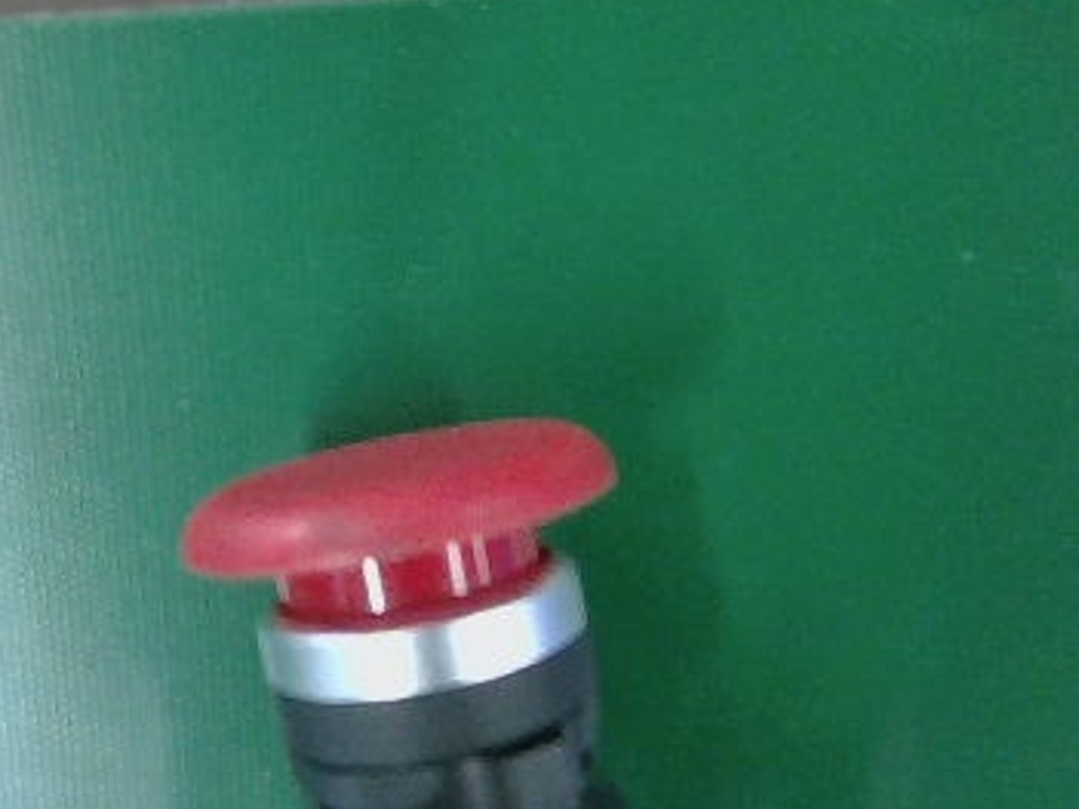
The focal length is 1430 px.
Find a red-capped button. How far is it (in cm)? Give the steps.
Pixel: (388, 530)
Endpoints: (188, 563), (600, 494)
Size in pixels = √((600 − 188)² + (563 − 494)²) = 418 px
True size ≈ 4.0 cm
Depth = focal length × true size / size in pixels = 1430 × 4.0 / 418 = 13.7 cm
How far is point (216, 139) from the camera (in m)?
0.150
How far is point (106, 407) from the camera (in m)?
0.155
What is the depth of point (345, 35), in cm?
14.7
